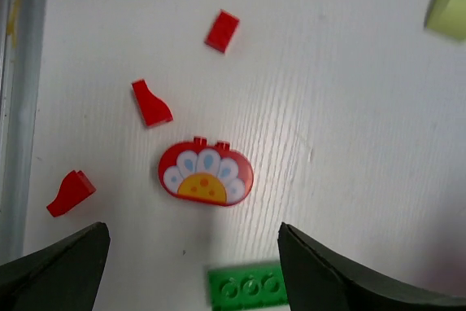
**Question:** In a mirror-image copy of the picture, is the small green brick at pixel 242,288 farther left than the lime-yellow block at pixel 446,18?
**Answer:** no

**Question:** To avoid crossing, the arm entering from the image's right edge should take which object, the small green brick at pixel 242,288 or the lime-yellow block at pixel 446,18?
**Answer:** the lime-yellow block

**Question:** Once the picture is rotated 180 degrees, which would have the larger top-origin y pixel value, the small green brick at pixel 242,288 or the lime-yellow block at pixel 446,18?
**Answer:** the lime-yellow block

